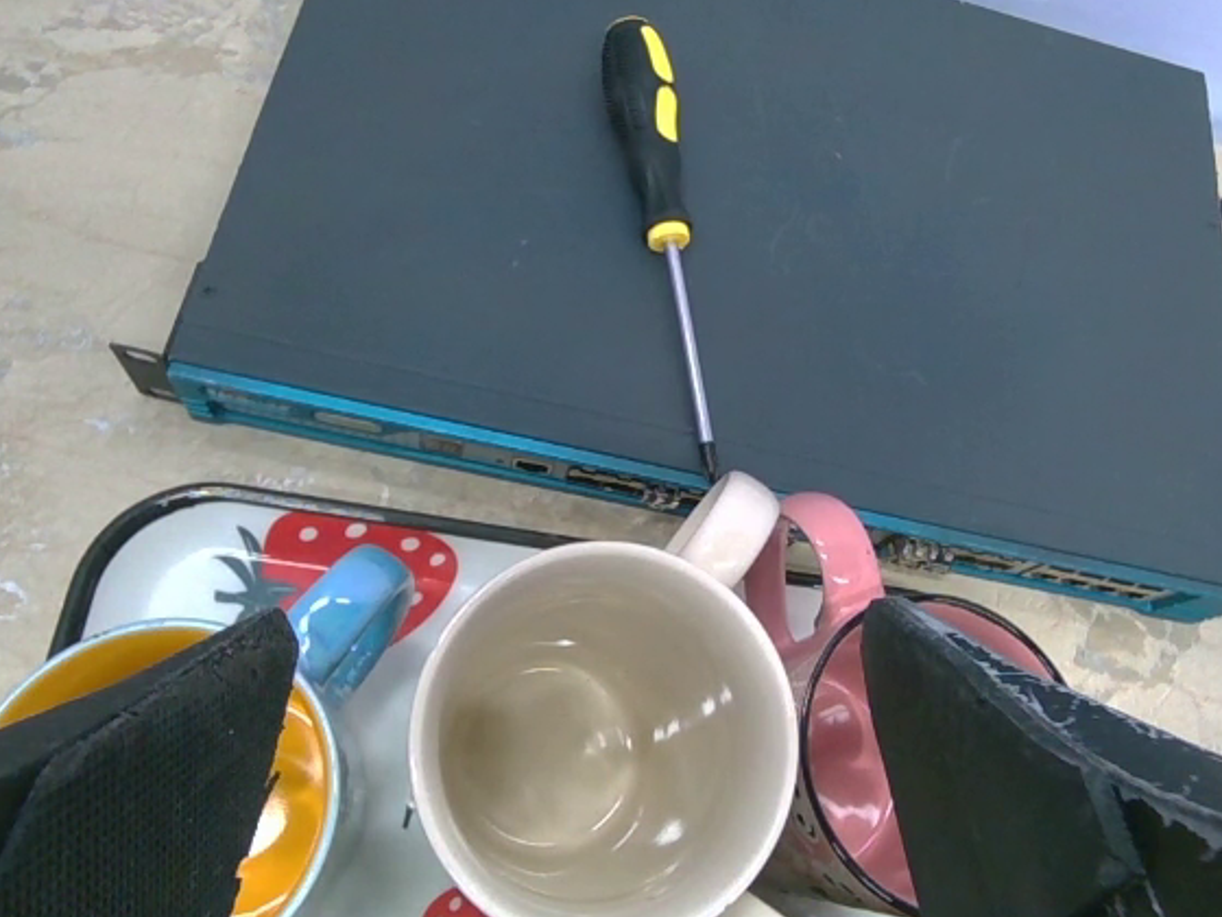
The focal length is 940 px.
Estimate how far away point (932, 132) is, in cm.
43.4
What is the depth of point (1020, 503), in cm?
37.6
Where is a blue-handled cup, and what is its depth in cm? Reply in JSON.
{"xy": [345, 616], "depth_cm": 25.3}
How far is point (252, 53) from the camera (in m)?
0.429
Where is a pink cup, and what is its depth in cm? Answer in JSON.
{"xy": [841, 861], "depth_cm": 23.0}
